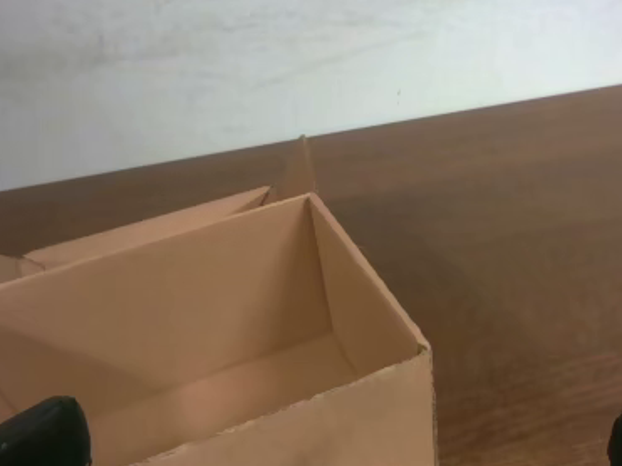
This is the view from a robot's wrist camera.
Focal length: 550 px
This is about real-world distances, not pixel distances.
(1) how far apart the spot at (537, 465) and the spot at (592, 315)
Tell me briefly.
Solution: I'd say 0.113m.
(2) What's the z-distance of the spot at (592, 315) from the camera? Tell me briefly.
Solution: The spot at (592, 315) sits about 0.319m away.
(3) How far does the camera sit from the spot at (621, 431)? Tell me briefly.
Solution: Looks like 0.089m.
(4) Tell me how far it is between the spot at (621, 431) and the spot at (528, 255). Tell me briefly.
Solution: Straight line: 0.306m.
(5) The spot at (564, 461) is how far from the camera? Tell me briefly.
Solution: It's 0.247m away.
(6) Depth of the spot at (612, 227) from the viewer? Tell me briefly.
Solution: It's roughly 0.388m from the lens.
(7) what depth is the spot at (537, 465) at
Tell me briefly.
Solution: About 0.248m.
